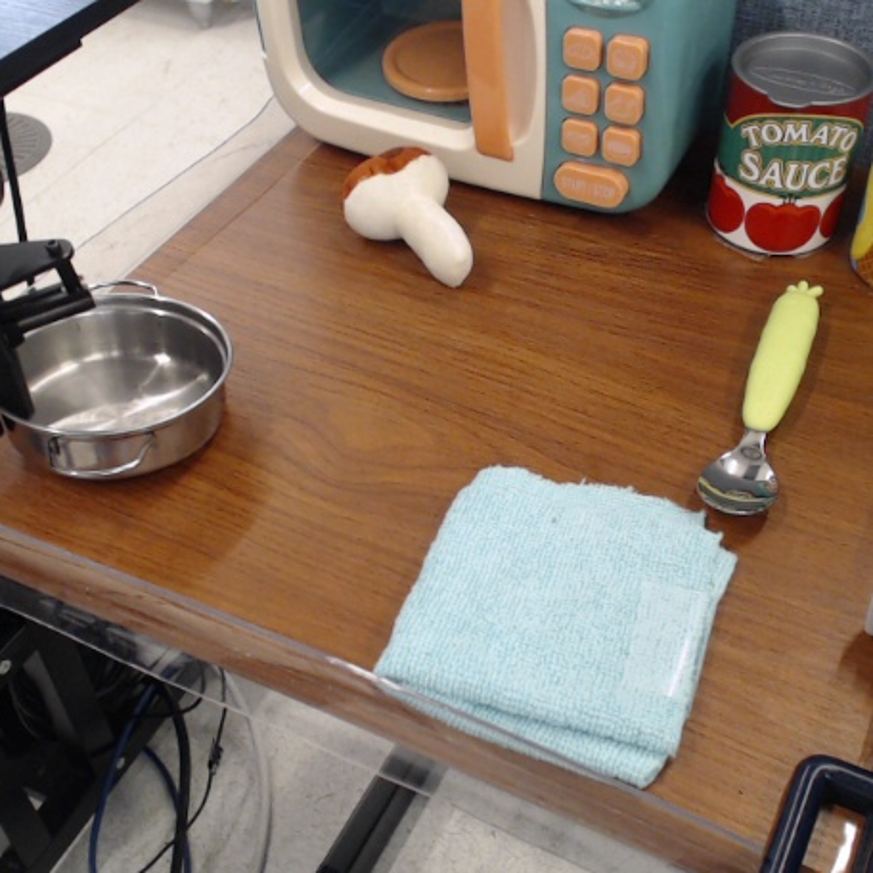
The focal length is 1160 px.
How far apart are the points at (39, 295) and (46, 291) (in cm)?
0.3
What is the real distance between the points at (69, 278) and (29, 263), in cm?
1.7
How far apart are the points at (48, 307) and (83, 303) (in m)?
0.013
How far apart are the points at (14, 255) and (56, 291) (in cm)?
2.0
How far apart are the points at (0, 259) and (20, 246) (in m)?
0.009
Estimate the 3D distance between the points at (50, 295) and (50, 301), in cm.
0.3
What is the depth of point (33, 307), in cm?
44.2
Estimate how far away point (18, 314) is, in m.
0.441
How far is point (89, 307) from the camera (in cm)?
45.2
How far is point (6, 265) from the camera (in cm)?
43.0
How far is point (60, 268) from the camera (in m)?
0.438
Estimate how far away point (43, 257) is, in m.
0.432
